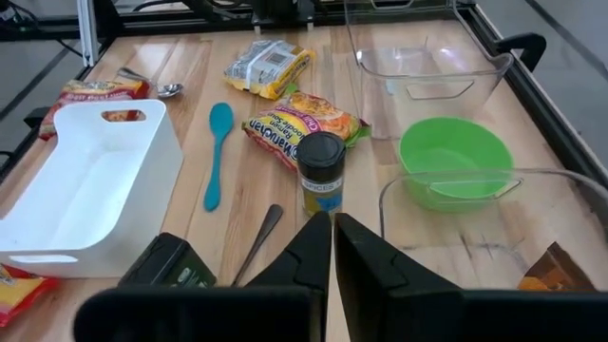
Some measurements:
What depth does the camera see the spot at pixel (193,174) at in centimetres?
Answer: 40.1
Let me know whether the spot at pixel (75,29) is farther from the camera than 50 centimeters.
Answer: Yes.
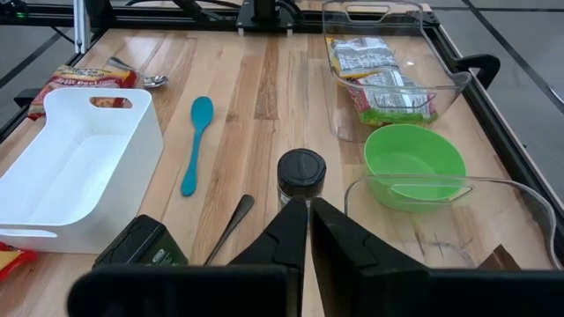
What depth does the camera see the spot at pixel (147,188) at in centimetres?
Answer: 36.7
Let me know whether the spot at pixel (8,151) is farther from the camera than 20 centimeters.
Answer: Yes.
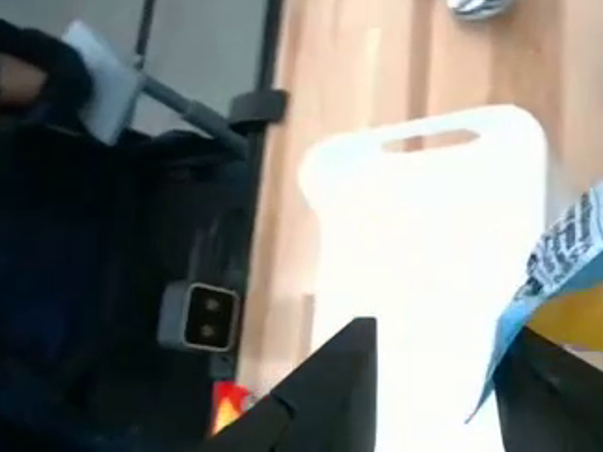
What depth does the camera see the spot at pixel (436,30) at in centimetres?
Answer: 40.8
Let me know whether the spot at pixel (233,6) is farther from the camera than 100 centimeters.
Answer: Yes.
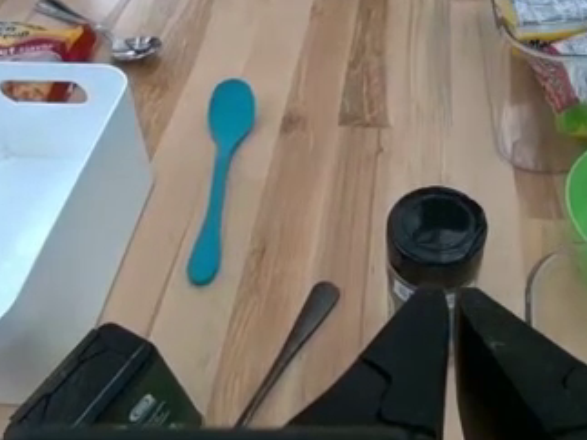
What depth does the camera see the spot at pixel (544,411) at in centimetres?
Answer: 5.8
Let me know whether the spot at pixel (238,22) is farther from the camera than 100 centimeters.
Answer: No.
